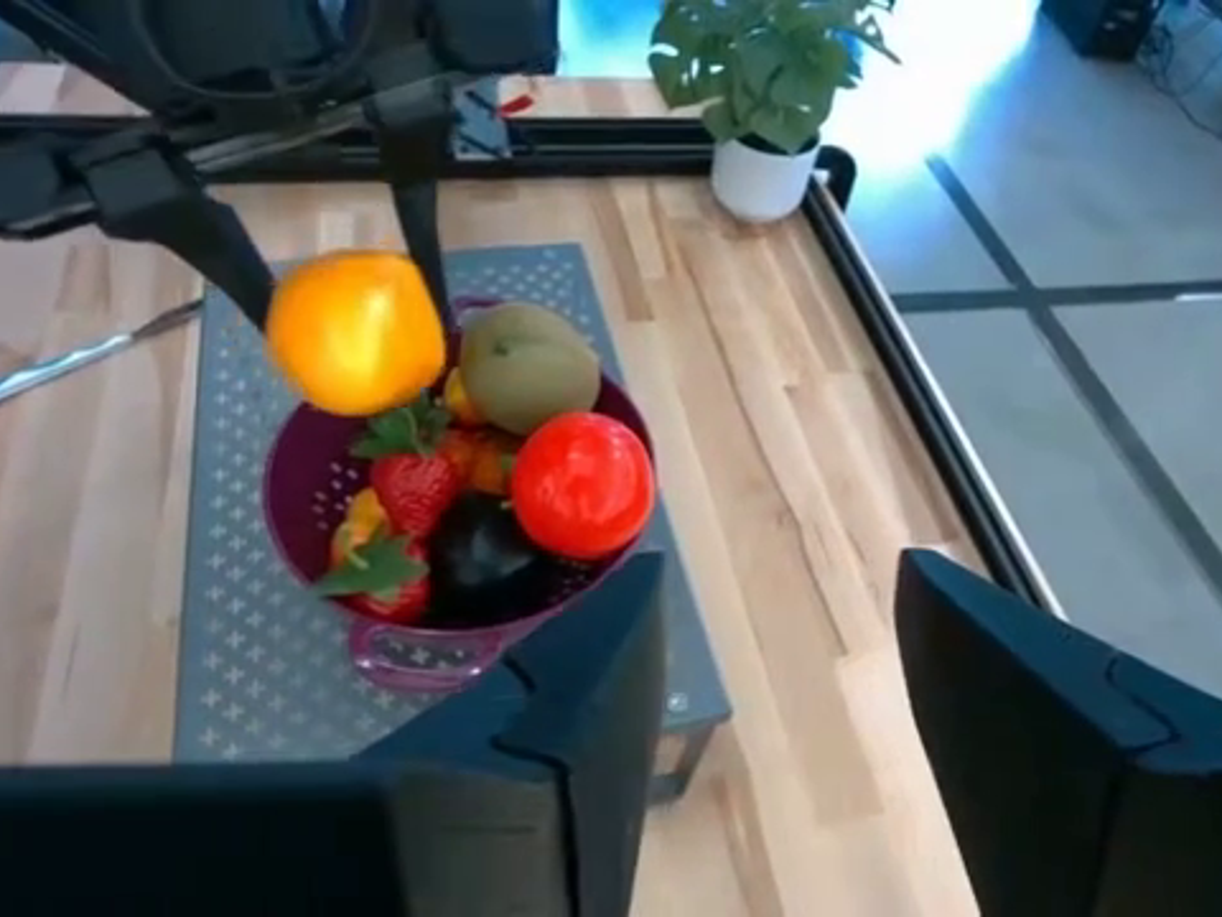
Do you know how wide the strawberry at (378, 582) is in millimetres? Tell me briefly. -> That'd be about 32 mm.
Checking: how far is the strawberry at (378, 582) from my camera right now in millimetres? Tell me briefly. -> Somewhere near 288 mm.
